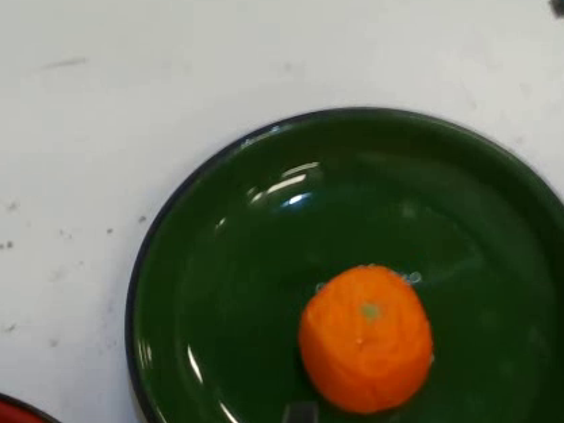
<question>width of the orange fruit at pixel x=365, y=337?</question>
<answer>6.2 cm.</answer>
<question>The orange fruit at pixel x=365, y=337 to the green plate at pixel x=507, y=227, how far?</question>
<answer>11.4 cm.</answer>
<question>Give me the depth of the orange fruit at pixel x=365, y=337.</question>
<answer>36.0 cm.</answer>
